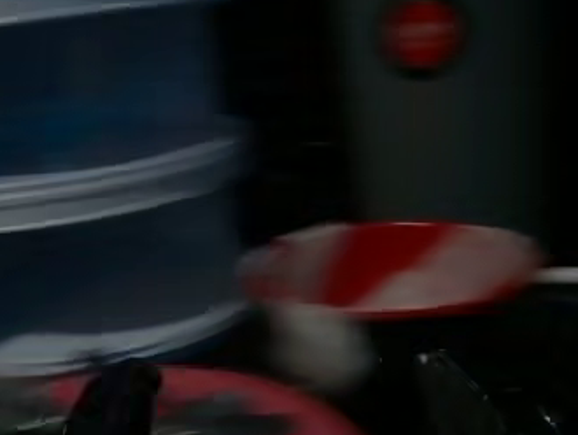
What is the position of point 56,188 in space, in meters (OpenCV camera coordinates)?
(-0.121, -0.015, 0.361)

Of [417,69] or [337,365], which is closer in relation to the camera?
[337,365]

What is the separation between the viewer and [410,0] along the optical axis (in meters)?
0.402

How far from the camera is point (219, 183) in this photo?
41.2cm

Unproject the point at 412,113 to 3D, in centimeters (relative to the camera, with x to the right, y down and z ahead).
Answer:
(6.9, -5.9, 41.8)

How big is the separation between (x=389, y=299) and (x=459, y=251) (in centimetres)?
4.5

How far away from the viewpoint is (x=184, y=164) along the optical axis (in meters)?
0.391

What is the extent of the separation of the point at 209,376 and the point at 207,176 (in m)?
0.120

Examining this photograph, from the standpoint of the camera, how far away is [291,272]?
376 mm

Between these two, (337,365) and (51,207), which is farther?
(51,207)

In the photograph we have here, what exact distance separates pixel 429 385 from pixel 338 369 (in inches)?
7.62

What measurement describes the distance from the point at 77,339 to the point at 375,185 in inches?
8.03

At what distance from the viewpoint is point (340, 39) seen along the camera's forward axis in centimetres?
44.3

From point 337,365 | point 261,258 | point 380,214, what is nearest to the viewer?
point 337,365

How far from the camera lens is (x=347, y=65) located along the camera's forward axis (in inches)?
17.39

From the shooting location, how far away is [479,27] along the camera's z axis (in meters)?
0.400

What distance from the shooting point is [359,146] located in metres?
0.453

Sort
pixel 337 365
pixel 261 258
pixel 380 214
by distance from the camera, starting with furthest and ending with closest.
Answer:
pixel 380 214 → pixel 261 258 → pixel 337 365

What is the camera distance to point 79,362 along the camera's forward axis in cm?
37.0

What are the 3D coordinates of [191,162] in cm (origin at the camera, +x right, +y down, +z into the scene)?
(-5.4, -3.0, 39.4)

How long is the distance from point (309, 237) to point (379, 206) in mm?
82

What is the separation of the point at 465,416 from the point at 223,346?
1.111ft

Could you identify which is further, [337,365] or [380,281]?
[380,281]
